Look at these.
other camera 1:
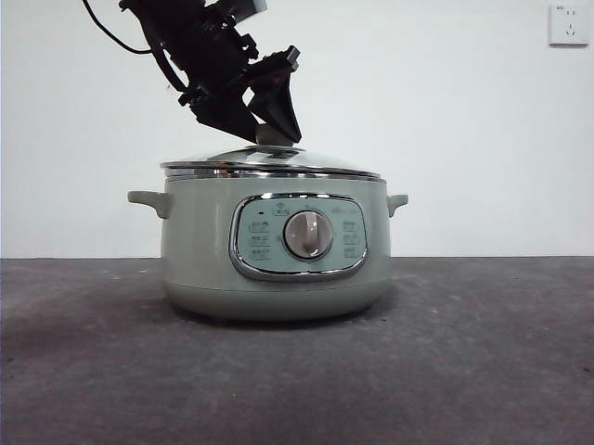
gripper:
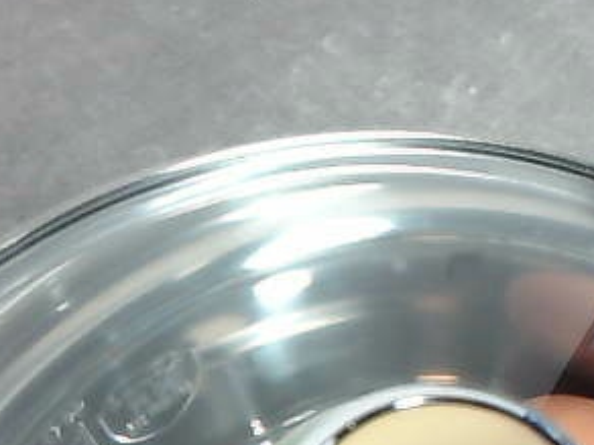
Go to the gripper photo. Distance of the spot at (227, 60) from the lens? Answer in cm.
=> Approximately 45.7 cm.
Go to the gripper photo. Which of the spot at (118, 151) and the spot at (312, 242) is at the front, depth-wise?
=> The spot at (312, 242).
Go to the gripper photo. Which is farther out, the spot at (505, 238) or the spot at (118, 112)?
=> The spot at (118, 112).
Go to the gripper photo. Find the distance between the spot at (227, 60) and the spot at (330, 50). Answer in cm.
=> Approximately 4.9 cm.
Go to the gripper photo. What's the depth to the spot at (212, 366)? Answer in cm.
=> Approximately 22.1 cm.
